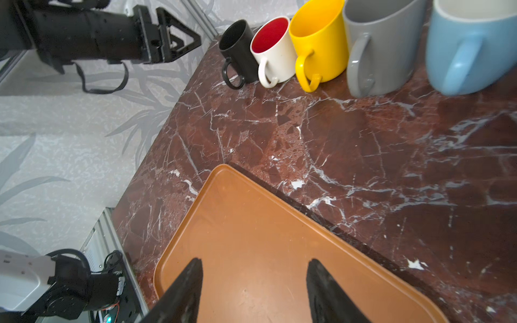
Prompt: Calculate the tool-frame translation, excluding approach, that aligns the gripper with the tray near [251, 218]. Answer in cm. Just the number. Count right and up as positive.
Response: [0.3, -13.1]

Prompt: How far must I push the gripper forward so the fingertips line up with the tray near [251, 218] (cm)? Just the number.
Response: 17.5

